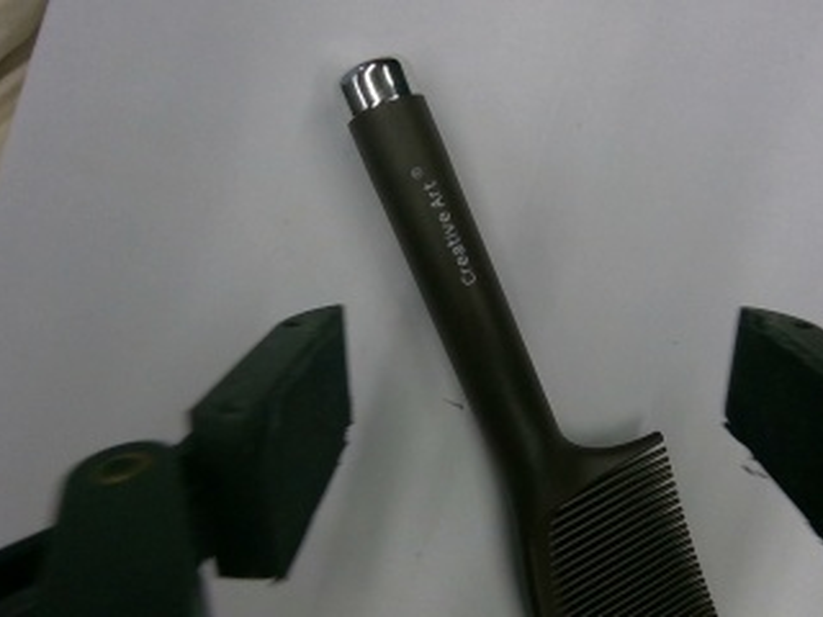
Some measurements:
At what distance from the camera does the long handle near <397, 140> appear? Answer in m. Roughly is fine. 0.12
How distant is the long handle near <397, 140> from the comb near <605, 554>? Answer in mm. 118
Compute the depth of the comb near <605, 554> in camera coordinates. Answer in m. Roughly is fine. 0.15
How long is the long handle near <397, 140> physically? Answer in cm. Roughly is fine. 10
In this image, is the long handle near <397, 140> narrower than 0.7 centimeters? no
